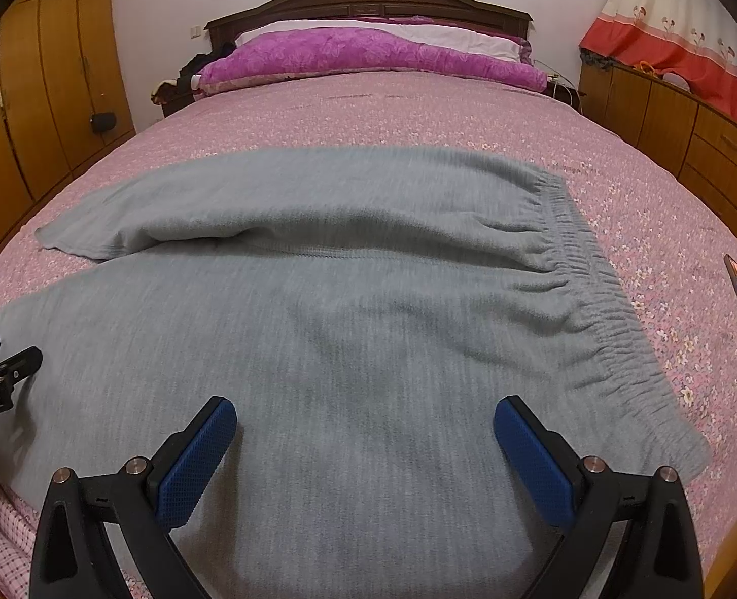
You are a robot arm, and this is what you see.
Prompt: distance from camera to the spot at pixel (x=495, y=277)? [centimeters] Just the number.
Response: 14.9

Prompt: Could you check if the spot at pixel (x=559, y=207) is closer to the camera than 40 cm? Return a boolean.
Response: True

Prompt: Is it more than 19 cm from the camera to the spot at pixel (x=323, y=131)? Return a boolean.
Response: True

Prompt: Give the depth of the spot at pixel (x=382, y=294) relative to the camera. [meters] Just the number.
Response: 0.144

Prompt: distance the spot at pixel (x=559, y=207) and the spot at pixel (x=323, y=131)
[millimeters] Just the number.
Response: 299

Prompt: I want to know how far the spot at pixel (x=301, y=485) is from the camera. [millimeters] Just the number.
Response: 89

